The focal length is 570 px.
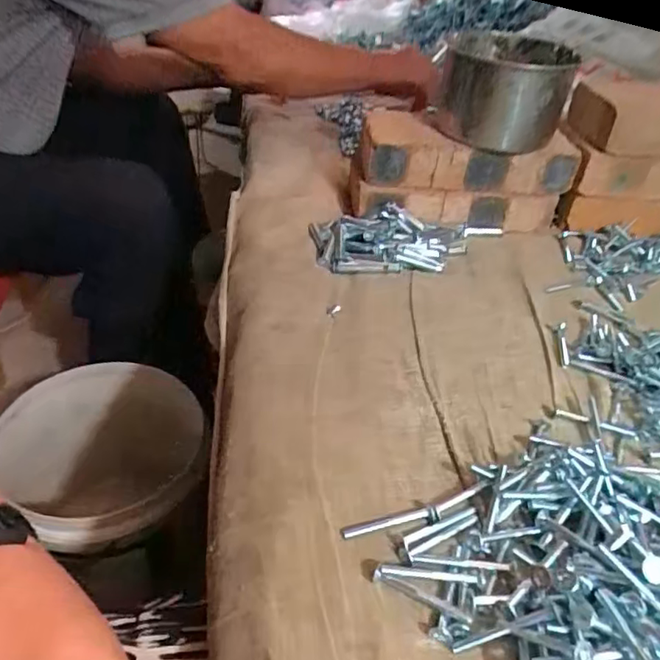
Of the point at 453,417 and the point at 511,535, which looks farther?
the point at 453,417

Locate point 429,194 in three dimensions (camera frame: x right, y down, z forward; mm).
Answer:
(111, -153, 642)

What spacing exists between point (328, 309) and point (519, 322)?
17.8 cm

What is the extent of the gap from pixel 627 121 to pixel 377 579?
0.538m

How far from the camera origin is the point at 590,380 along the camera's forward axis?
0.464 meters

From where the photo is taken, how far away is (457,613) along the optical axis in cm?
29.3

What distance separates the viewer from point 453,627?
11.48 inches

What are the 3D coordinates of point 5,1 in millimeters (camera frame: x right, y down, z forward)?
(-402, -408, 708)

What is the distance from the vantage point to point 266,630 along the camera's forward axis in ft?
0.954

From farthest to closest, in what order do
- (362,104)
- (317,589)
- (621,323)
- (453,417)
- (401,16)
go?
1. (401,16)
2. (362,104)
3. (621,323)
4. (453,417)
5. (317,589)

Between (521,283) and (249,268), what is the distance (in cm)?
28.1

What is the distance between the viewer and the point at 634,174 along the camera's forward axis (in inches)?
24.98

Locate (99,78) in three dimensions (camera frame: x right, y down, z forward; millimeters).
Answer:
(-434, -475, 1077)

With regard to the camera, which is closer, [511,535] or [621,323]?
[511,535]

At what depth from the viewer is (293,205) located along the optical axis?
0.687 meters

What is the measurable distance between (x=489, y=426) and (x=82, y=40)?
38.17 inches

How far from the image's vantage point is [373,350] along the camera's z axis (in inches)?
18.49

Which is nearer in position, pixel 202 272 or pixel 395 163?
pixel 395 163

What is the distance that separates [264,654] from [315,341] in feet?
0.840

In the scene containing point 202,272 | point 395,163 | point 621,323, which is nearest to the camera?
point 621,323

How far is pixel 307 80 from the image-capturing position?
79.3 cm

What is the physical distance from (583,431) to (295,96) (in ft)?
2.127

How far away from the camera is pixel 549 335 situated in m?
0.511
